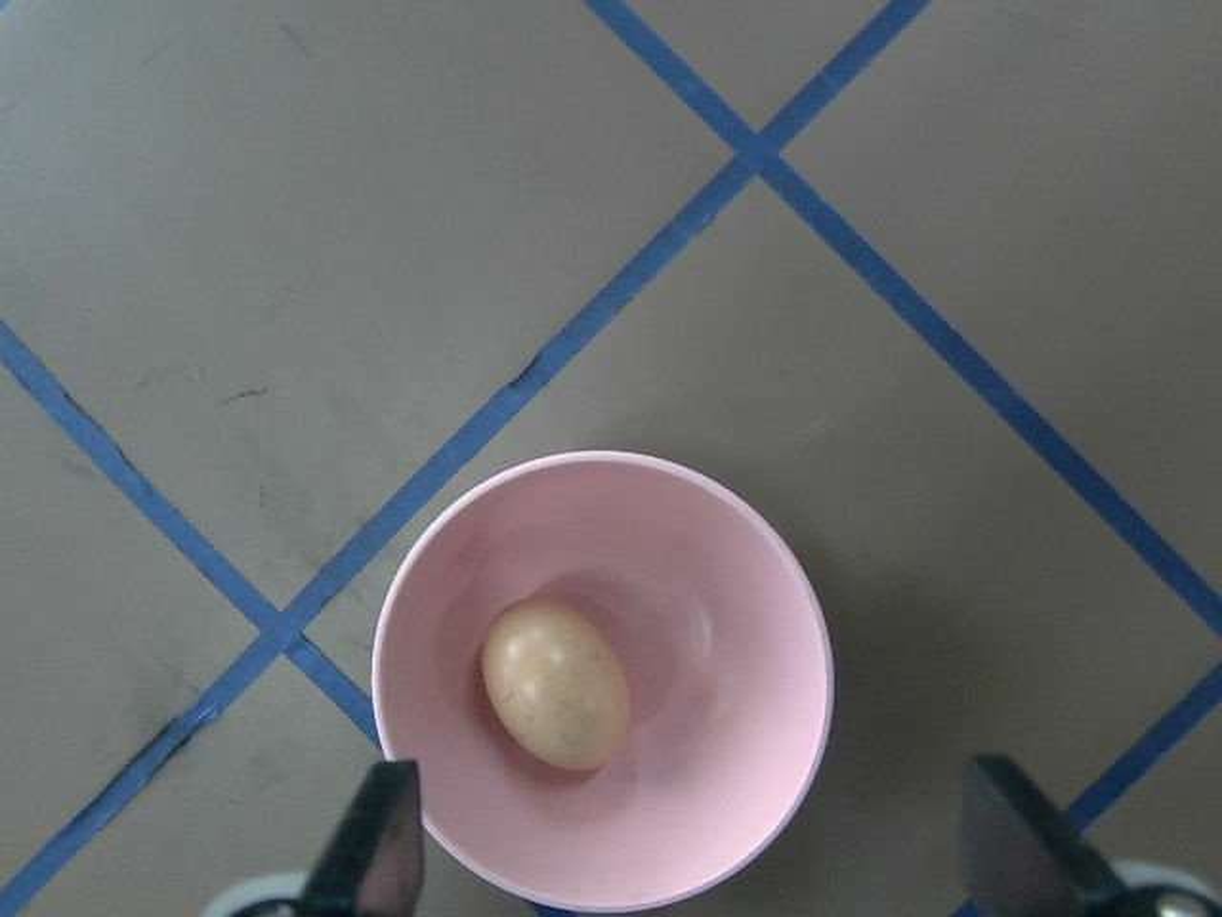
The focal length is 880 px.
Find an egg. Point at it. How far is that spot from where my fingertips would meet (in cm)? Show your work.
Where the fingertips would meet: pixel (684, 778), depth ~ 16.0 cm
Egg: pixel (554, 673), depth ~ 27.7 cm
Ahead = object depth - fingertip depth = 27.7 - 16.0 = 11.7 cm
Right of the fingertips ~ -3.2 cm
Down from the fingertips ~ 0.9 cm
Total distance = sqrt(ahead**2 + right**2 + down**2) = sqrt(11.7**2 + (-3.2)**2 + 0.9**2) = 12.2 cm
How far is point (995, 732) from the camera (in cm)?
30.8
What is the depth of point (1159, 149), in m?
0.302
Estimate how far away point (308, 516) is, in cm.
32.0
